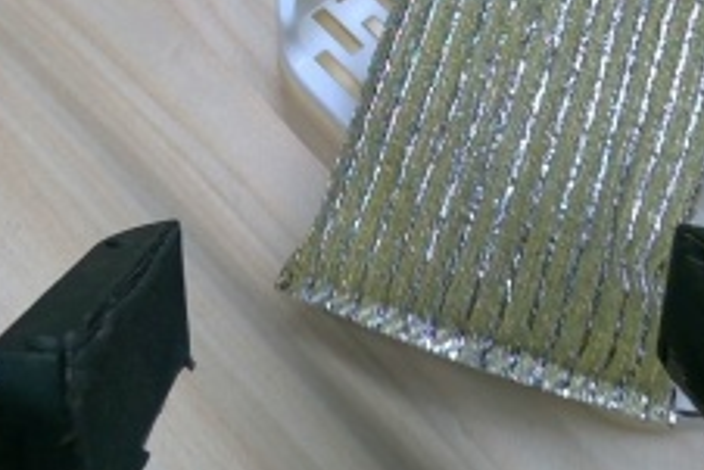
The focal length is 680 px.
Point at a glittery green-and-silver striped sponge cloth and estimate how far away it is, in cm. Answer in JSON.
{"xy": [518, 175], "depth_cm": 15.8}
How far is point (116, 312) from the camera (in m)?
0.073
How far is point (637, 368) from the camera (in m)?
0.151
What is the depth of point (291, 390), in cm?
16.9
